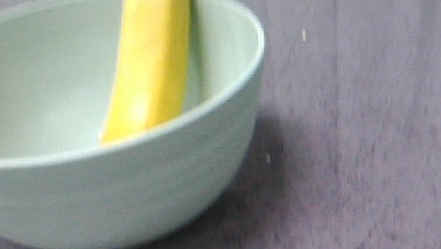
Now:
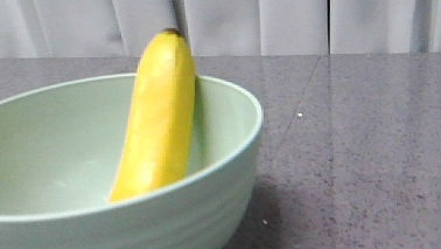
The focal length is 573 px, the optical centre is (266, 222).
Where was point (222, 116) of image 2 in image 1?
[221, 43]
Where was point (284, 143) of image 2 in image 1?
[287, 67]
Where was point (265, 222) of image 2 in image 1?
[268, 159]
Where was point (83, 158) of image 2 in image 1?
[73, 89]
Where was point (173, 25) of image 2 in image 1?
out of view
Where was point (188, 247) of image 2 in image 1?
[189, 194]
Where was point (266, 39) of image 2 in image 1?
out of view
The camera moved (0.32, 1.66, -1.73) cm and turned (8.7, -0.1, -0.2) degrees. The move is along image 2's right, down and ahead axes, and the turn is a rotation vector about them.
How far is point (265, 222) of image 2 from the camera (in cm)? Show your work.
Match in image 1: (268, 159)
Lens distortion: small
Without the rotation = (268, 159) rotated by (-8.7, 0.1, 0.2) degrees = (269, 246)
Shift in y = 246 - 222 = 24 px
Pixels from centre = 246 - 222 = 24 px
Depth = (focal length × move down - pixels from centre × move ahead) / shift = (573 × 1.66 - 24 × (-1.73)) / 24 = (951.18 - (-41.52)) / 24 = 992.7 / 24 = 41.4 cm
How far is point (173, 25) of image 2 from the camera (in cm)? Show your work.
Match in image 1: out of view, so can't triangulate
Depth by eye ≈ 77.1 cm
